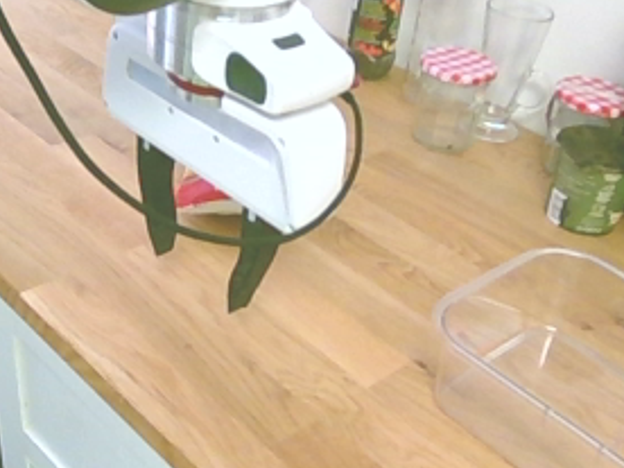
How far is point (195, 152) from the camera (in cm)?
57.5
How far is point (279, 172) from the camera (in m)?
0.524
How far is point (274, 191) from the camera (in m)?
0.533
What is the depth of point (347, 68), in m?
0.510
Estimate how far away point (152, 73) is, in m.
0.581
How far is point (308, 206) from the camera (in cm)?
52.5
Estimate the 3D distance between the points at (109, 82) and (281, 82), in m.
0.182
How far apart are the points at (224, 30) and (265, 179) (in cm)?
9.2
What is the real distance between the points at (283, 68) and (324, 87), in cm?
2.7
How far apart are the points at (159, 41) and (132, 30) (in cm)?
6.8
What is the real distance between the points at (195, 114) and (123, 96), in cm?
7.6
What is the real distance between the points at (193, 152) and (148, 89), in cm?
5.5
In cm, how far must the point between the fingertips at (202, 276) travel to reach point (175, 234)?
4.3
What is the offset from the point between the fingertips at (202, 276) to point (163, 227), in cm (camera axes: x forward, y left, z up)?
0.3, 2.9, 3.7
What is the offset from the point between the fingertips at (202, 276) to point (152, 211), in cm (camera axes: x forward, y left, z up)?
-0.5, 3.7, 4.9
